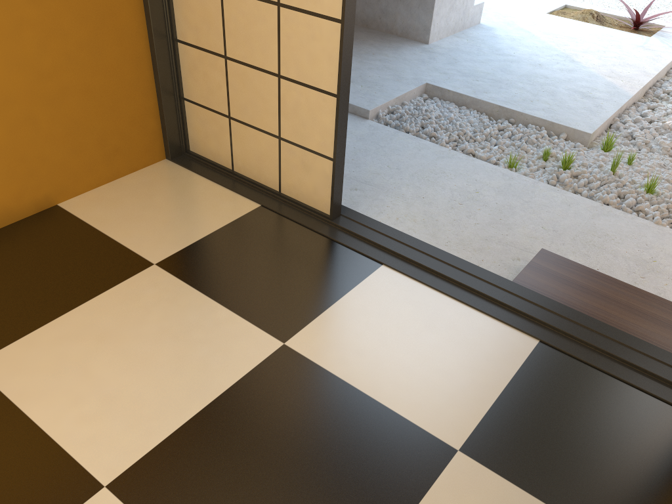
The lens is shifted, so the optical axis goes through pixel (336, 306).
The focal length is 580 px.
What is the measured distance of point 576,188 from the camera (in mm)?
3163

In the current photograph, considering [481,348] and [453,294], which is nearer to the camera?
[481,348]

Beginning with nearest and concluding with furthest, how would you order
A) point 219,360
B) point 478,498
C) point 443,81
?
point 478,498
point 219,360
point 443,81

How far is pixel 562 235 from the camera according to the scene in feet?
9.17

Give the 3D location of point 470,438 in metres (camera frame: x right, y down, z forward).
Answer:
(0.39, 0.38, 1.69)

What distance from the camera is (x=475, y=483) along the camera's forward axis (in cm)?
158

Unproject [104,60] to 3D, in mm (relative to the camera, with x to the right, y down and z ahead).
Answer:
(-957, -1018, 2390)

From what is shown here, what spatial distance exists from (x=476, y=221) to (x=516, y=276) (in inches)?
22.7

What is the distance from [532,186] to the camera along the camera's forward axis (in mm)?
3153

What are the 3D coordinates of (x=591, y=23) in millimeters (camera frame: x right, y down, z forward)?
(2463, -2726, 5584)

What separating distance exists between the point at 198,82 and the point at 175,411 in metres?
1.61

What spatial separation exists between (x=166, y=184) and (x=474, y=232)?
1465 millimetres

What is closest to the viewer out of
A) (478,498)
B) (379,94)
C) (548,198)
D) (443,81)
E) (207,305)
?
(478,498)

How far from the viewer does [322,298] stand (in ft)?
6.99

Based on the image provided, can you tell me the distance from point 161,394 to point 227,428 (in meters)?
0.25

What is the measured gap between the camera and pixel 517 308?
83.4 inches

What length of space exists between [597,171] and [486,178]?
2.19 ft

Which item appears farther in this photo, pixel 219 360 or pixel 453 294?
pixel 453 294

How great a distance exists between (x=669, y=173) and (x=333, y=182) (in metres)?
2.22

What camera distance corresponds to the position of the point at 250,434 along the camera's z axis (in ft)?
5.44

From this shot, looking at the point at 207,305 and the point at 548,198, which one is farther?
the point at 548,198

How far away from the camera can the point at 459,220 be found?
9.35ft

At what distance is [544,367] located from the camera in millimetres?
1930
